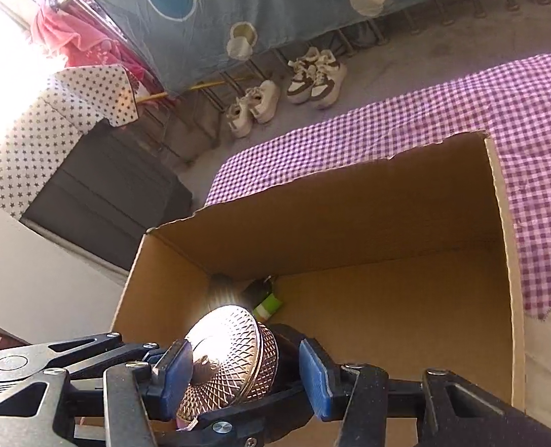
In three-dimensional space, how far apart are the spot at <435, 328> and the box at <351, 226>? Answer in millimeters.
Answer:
Around 97 mm.
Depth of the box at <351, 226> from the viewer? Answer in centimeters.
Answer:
It's roughly 27.4 cm from the lens.
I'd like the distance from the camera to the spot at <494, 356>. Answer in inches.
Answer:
The depth is 8.3 in.
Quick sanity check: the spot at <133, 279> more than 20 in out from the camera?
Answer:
no
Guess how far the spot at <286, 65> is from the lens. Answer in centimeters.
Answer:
Close to 154.6 cm.
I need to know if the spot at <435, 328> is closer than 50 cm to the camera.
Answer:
yes
